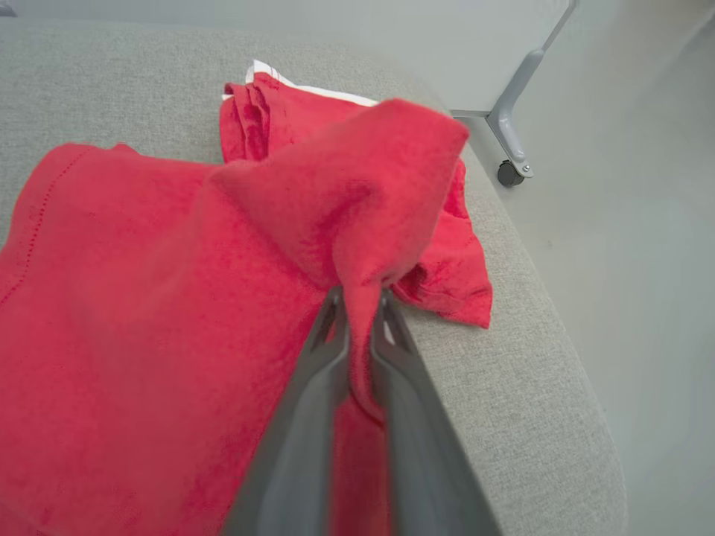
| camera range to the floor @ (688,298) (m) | 0.836 |
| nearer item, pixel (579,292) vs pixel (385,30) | pixel (385,30) |
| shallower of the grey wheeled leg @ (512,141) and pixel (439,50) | pixel (439,50) |
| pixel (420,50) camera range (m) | 0.716 |
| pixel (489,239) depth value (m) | 0.289 |
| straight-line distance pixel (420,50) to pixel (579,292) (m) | 0.626 |
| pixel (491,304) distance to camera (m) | 0.245 |
